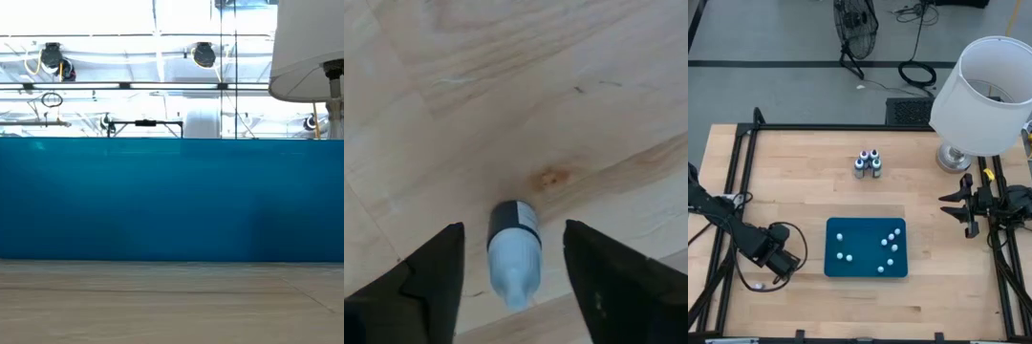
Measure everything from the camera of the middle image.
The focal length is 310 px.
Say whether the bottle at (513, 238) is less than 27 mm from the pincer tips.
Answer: Yes
